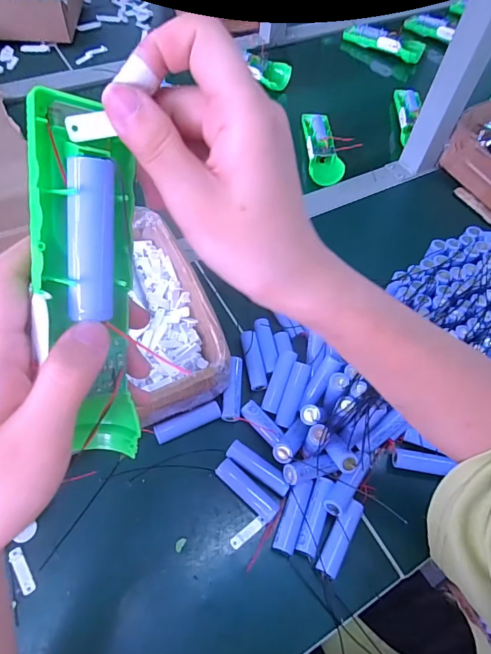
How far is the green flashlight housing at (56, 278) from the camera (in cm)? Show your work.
Opposite edges: (79, 95), (88, 449)
True span: about 15.5 cm
Apparent span = sqrt((88 - 79)^2 + (449 - 95)^2) = 354 px
Focal length: about 420 px
Distance from the camera = focal length * true span / apparent span = 420 * 15.5 / 354 = 18.4 cm
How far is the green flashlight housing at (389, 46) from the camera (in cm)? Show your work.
Opposite edges: (345, 29), (422, 55)
True span: about 16.4 cm
Apparent span = sqrt((422 - 345)^2 + (55 - 29)^2) = 81 px
Distance from the camera = focal length * true span / apparent span = 420 * 16.4 / 81 = 85.0 cm
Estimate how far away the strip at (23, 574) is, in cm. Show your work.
Opposite edges: (12, 549), (30, 593)
True span: about 3.9 cm
Apparent span = sqrt((30 - 12)^2 + (593 - 549)^2) = 48 px
Distance from the camera = focal length * true span / apparent span = 420 * 3.9 / 48 = 34.1 cm
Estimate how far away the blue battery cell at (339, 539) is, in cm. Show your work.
Opposite edges: (356, 500), (324, 574)
True span: about 7.1 cm
Apparent span = sqrt((356 - 324)^2 + (574 - 500)^2) = 81 px
Distance from the camera = focal length * true span / apparent span = 420 * 7.1 / 81 = 36.8 cm
